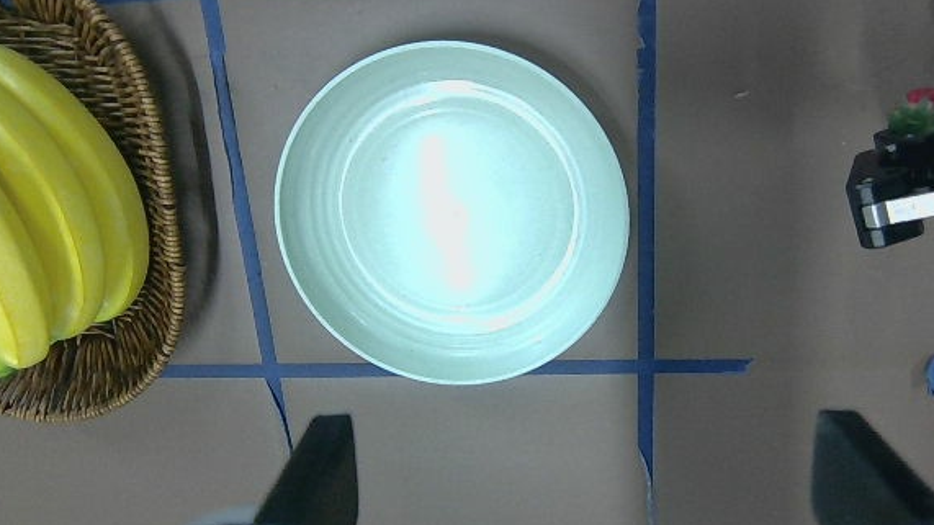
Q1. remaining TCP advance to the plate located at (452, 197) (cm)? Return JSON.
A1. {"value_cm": 28.2}

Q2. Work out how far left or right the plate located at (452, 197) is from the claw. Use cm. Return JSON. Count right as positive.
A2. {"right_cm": -6.1}

